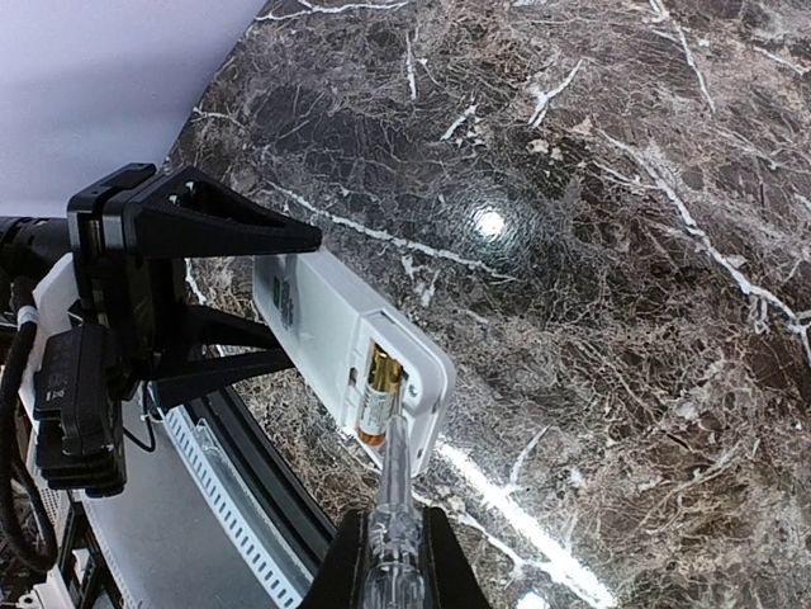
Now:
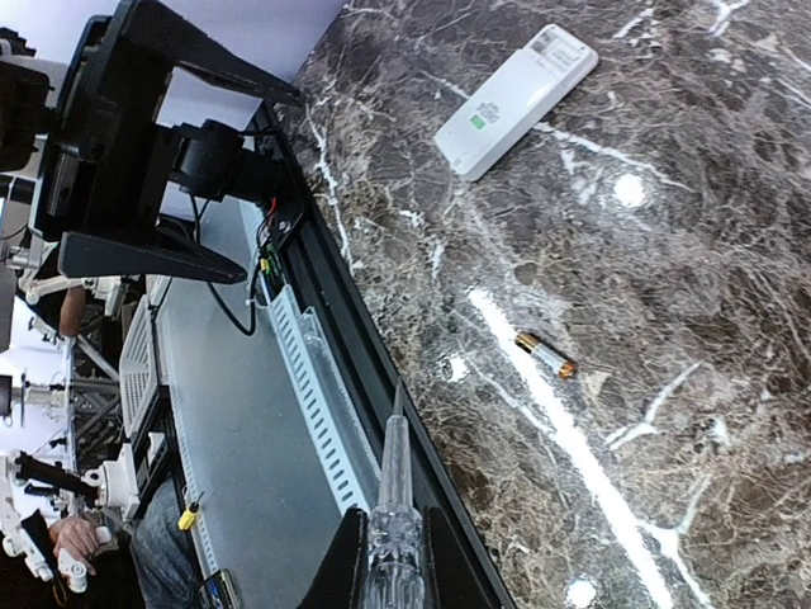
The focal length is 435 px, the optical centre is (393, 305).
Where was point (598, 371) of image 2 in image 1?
[462, 448]
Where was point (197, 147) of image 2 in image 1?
hidden
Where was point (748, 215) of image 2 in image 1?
[572, 294]
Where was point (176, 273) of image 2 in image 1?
moved
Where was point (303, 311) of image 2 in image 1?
[196, 423]
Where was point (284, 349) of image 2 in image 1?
[186, 459]
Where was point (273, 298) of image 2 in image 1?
[165, 412]
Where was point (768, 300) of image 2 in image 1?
[599, 364]
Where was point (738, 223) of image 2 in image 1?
[564, 303]
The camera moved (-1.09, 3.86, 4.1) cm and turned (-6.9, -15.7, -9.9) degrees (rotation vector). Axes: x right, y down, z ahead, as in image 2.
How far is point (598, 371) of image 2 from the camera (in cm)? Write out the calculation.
In image 1: (462, 448)
Lens distortion: too large to triangulate
Depth by eye ≈ 23.2 cm
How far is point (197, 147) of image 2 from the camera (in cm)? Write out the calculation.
In image 1: hidden, so can't triangulate
Depth by eye ≈ 41.0 cm
